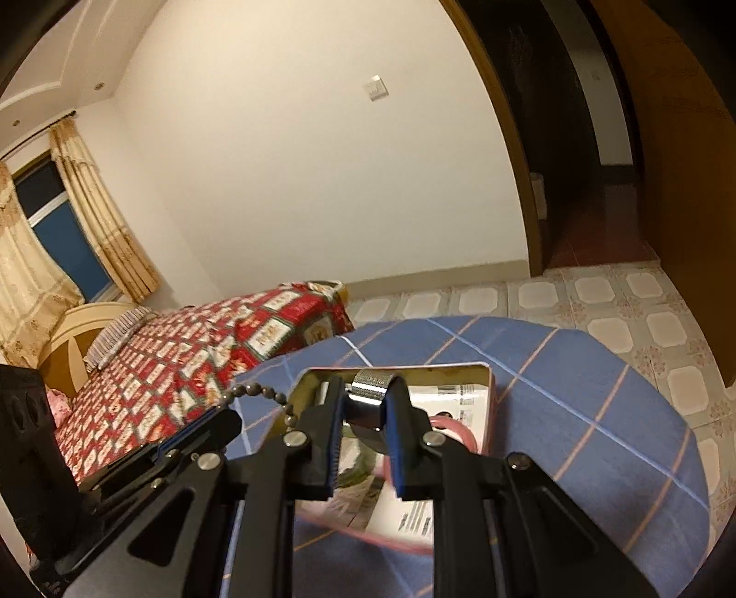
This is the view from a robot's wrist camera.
What distance is the blue checked cloth @ [575, 414] from the camera at? (Unit: centimeters) -> around 16.6 cm
What distance is the open tin box @ [483, 368] from the camera at? (Unit: centimeters) -> around 21.1 cm
What distance is point [215, 109] from the camera at? (Unit: centimeters) -> around 115.0 cm
What distance is point [538, 408] from the camera at? (Unit: centimeters) -> around 19.1 cm
What distance is point [158, 262] from the camera at? (Unit: centimeters) -> around 185.9 cm
